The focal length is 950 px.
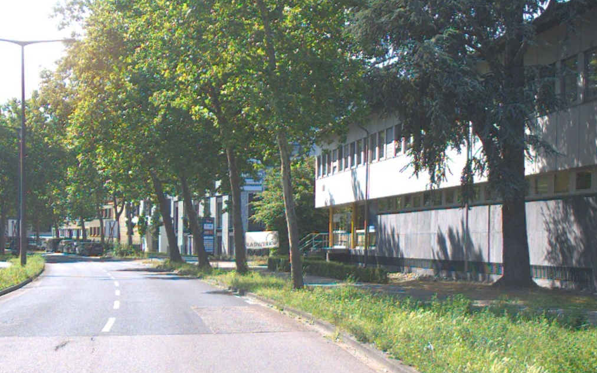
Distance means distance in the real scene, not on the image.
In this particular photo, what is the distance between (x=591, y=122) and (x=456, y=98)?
5.81 metres

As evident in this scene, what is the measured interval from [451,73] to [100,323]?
488 inches

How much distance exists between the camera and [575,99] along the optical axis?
3221cm

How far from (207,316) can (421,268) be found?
95.5 ft

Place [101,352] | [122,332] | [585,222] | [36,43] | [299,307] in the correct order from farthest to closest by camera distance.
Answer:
[36,43]
[585,222]
[299,307]
[122,332]
[101,352]

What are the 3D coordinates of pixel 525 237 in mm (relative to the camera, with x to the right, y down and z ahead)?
(6910, 1510, 29782)

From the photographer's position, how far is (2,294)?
27.7 meters

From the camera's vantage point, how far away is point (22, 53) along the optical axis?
47163mm

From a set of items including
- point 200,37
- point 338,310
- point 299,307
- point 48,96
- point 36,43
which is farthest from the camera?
point 48,96

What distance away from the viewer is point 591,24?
99.4 feet

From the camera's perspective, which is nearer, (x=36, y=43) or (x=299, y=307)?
(x=299, y=307)

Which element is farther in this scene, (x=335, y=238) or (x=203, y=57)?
(x=335, y=238)

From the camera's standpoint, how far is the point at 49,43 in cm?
4767

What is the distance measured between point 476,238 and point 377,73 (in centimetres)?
1460

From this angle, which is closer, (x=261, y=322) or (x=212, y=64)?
(x=261, y=322)

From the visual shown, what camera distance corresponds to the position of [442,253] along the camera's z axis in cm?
4390

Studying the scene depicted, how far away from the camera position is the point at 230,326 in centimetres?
1648

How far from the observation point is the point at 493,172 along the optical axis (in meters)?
26.7

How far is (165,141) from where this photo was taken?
47405 millimetres

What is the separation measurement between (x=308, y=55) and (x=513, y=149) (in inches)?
249

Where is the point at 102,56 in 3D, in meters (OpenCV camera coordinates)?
(-6.76, -4.29, 32.84)

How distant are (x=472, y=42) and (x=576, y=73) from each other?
11.9ft

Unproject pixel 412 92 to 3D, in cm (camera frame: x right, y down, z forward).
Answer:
(309, -245, 2666)
